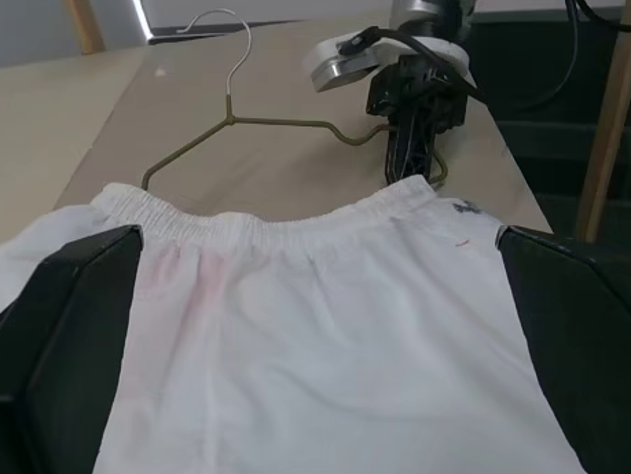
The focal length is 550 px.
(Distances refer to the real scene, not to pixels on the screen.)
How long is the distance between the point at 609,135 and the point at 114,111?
710 mm

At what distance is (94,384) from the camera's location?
0.247 feet

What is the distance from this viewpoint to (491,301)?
11.50 inches

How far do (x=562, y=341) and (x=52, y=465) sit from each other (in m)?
0.075

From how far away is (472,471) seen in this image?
0.242 metres

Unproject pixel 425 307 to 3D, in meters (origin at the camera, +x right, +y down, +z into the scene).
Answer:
(0.059, 0.038, 0.307)

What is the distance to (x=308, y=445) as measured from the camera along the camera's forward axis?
10.12 inches

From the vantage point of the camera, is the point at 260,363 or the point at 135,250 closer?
the point at 135,250

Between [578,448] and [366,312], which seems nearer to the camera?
[578,448]

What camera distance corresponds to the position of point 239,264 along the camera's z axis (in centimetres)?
34.2

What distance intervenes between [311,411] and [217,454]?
49mm

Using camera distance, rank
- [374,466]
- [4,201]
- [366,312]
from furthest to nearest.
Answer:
[4,201], [366,312], [374,466]

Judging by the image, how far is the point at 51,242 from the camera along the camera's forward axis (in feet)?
1.140

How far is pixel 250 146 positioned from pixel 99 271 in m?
0.411

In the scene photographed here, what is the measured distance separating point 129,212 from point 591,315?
340 millimetres

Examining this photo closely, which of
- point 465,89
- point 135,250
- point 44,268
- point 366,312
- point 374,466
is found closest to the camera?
point 44,268

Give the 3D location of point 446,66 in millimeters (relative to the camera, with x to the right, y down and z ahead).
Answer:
(86, -114, 365)

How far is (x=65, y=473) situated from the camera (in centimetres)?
6.7

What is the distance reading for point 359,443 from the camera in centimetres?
25.7

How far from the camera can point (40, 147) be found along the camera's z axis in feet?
1.761

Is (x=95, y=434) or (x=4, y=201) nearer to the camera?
(x=95, y=434)

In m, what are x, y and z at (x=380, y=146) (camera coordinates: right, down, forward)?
(0.052, -0.076, 0.452)

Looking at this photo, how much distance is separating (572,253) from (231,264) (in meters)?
0.273
